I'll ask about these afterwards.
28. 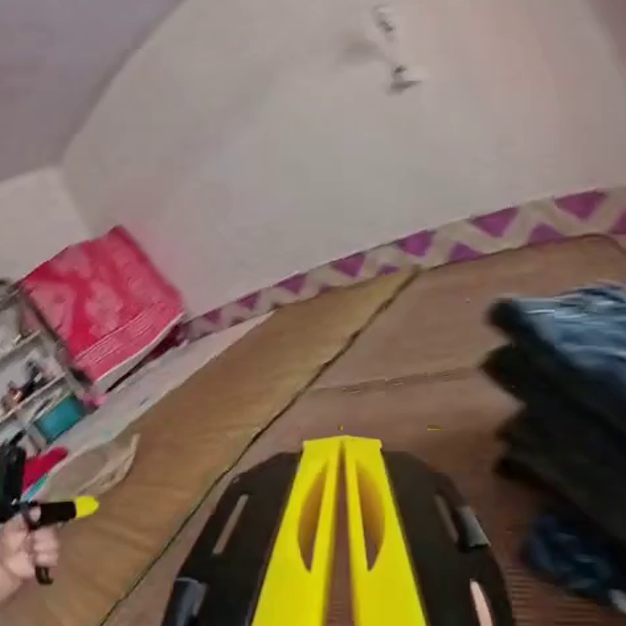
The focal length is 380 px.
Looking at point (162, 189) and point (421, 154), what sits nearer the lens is point (421, 154).
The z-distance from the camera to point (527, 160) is 1.93 meters.
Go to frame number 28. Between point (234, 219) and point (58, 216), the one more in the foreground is point (234, 219).
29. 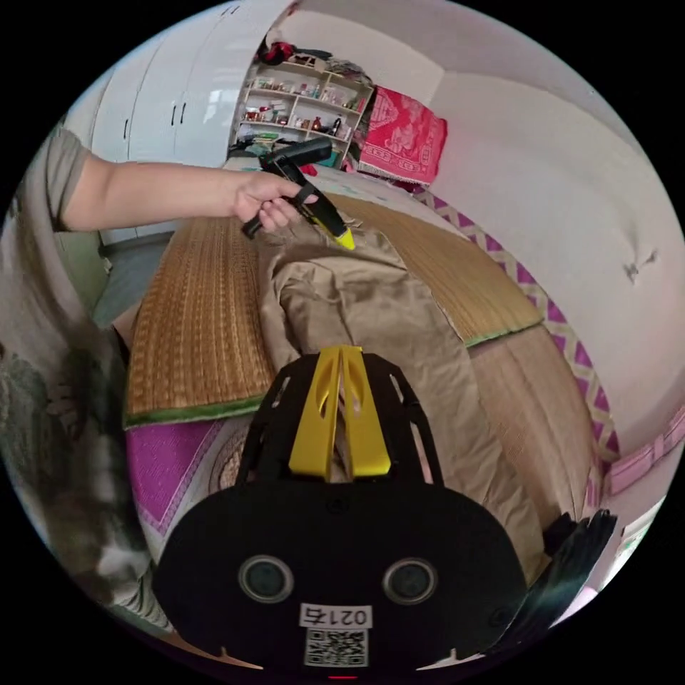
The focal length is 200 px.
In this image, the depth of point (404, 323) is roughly 0.51 meters.
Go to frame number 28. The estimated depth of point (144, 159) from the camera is 3.34 meters.
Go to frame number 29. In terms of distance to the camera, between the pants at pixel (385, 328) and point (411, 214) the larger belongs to point (411, 214).
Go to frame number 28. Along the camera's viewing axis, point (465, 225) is 2.21 meters out.
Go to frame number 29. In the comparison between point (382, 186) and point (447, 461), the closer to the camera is point (447, 461).
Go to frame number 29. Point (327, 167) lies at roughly 2.07 meters from the camera.
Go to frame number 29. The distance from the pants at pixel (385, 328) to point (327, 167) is 2.88 meters.
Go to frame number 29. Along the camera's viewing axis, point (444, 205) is 2.20 meters out.
